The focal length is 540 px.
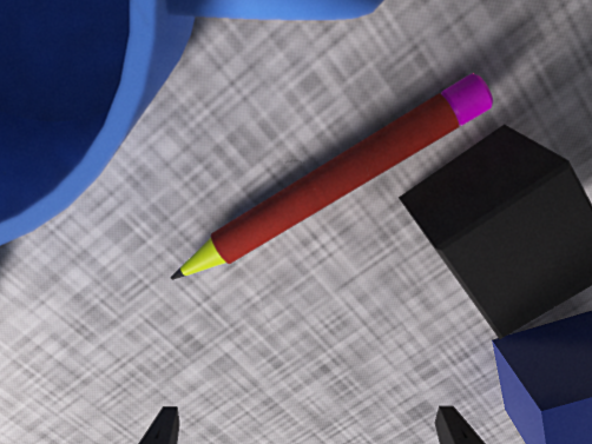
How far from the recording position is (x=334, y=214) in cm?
16.8

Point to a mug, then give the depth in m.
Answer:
(54, 74), 0.140 m

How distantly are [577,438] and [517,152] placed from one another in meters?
0.093

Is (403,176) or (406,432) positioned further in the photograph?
(406,432)

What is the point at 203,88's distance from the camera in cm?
14.9

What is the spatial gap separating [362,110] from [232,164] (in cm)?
4.0

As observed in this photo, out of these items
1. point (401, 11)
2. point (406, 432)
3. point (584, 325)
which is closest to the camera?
point (401, 11)

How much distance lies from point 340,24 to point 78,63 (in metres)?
0.069

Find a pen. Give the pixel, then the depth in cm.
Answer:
(343,173), 15.2 cm

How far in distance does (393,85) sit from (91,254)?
104 millimetres

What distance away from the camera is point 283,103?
6.00 inches

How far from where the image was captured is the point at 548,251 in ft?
0.451

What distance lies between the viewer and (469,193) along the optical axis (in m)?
0.144

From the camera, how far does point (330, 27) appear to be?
0.146 metres

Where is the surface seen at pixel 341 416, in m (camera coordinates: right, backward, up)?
(0.017, -0.203, -0.074)

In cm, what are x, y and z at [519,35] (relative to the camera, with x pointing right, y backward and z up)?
(6.0, -15.1, 5.0)

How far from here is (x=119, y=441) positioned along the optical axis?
19.8cm

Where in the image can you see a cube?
[513,229]

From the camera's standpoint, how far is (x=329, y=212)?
16.8 centimetres
